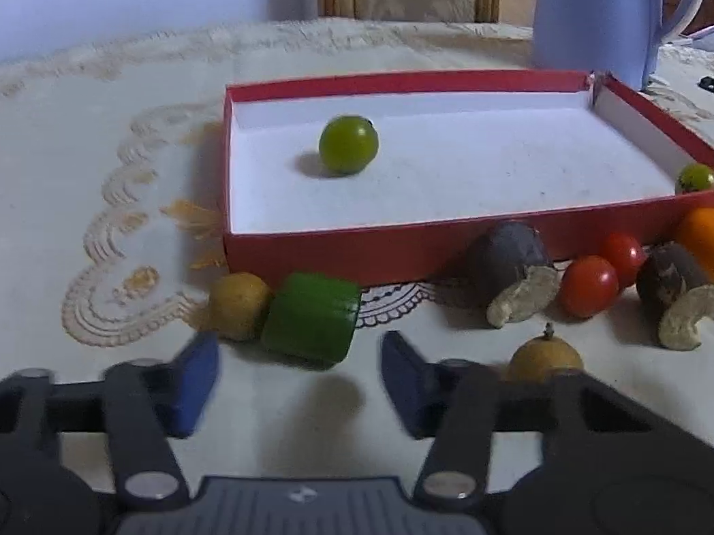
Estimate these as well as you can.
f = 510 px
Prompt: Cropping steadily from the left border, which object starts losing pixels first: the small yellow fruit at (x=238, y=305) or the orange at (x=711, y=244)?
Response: the small yellow fruit

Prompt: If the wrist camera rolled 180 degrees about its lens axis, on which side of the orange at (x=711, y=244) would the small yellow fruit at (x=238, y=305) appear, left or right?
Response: right

